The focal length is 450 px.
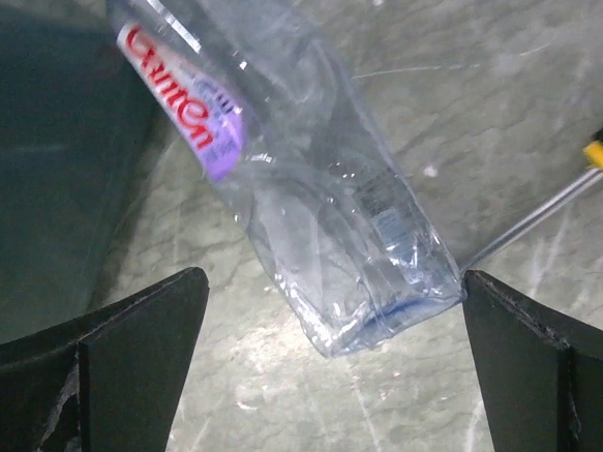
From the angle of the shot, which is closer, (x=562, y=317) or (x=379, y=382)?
(x=562, y=317)

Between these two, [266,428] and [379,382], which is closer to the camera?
[379,382]

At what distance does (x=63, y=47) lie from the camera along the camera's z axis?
5.60 inches

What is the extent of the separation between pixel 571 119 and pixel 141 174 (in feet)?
0.588

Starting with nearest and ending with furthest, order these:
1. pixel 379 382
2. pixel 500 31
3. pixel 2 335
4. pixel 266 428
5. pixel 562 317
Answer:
pixel 562 317 → pixel 500 31 → pixel 2 335 → pixel 379 382 → pixel 266 428

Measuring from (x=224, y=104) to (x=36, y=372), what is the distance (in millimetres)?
106

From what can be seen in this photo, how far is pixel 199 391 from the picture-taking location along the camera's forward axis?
0.750ft

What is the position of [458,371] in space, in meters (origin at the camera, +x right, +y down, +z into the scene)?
(0.065, 0.061, 0.180)

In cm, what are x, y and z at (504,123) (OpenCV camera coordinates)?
(7.3, -3.7, 15.4)

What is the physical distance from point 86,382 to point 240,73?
11.2 cm

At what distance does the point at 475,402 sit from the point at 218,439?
0.129 m

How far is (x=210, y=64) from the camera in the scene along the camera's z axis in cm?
16.0

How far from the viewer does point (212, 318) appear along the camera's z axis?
216 millimetres

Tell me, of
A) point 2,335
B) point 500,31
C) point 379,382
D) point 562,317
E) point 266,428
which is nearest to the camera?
point 562,317

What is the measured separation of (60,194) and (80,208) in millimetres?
14

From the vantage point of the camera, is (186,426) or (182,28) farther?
(186,426)

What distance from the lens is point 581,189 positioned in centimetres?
14.1

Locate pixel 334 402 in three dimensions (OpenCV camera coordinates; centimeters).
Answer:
(1.5, 8.0, 20.3)

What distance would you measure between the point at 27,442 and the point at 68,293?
133 mm

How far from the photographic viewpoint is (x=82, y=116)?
155mm

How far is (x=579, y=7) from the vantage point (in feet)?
0.455

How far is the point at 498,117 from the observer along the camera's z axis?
15.4 centimetres

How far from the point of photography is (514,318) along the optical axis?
9.6 cm
